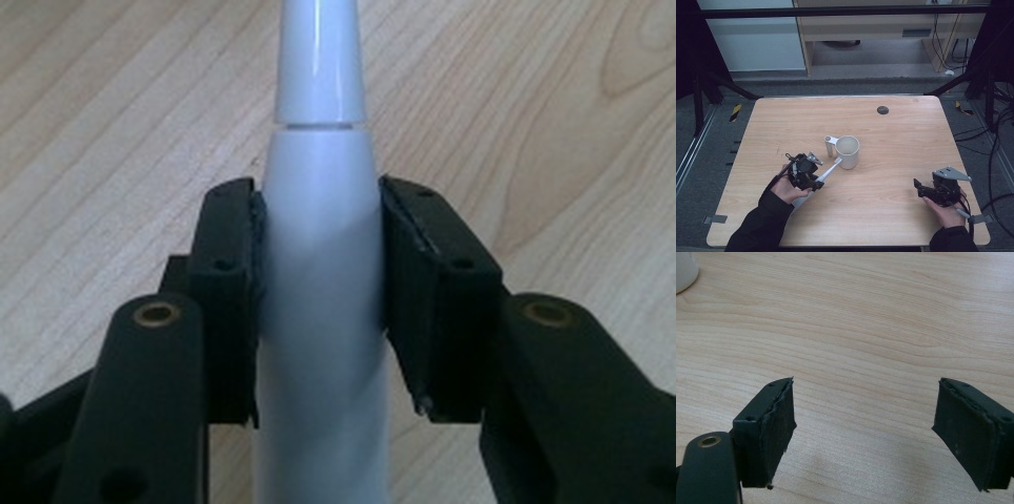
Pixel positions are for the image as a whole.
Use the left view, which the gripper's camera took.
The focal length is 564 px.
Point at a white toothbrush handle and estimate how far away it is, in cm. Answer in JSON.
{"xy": [319, 78], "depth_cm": 9.2}
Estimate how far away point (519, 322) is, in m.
0.07
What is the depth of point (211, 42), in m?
0.16
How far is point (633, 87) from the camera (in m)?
0.16
